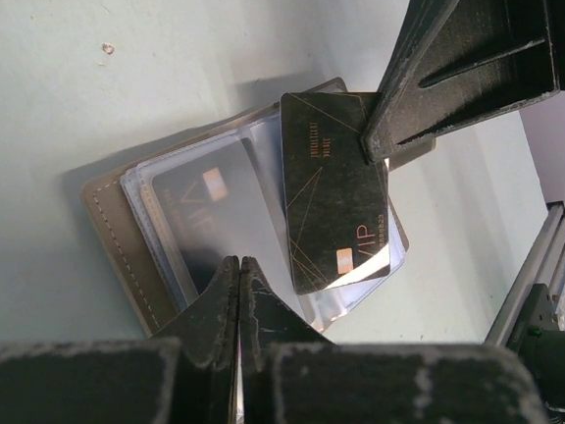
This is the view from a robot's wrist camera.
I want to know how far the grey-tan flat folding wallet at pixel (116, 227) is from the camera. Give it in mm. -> 125
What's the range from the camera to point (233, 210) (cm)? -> 15.8
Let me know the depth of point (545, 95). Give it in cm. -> 18.7
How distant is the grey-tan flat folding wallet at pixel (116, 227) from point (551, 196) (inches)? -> 25.7
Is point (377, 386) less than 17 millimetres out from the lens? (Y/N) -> N.
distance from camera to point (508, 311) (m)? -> 0.384
